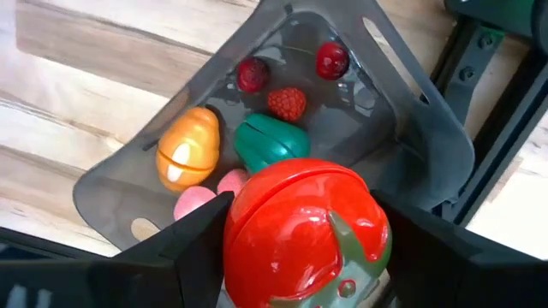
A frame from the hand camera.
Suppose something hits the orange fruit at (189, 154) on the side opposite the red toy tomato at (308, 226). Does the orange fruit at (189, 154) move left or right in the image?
Right
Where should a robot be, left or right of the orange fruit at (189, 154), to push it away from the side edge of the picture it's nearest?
Left
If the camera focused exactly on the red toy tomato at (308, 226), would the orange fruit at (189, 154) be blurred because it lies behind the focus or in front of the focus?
Behind the focus
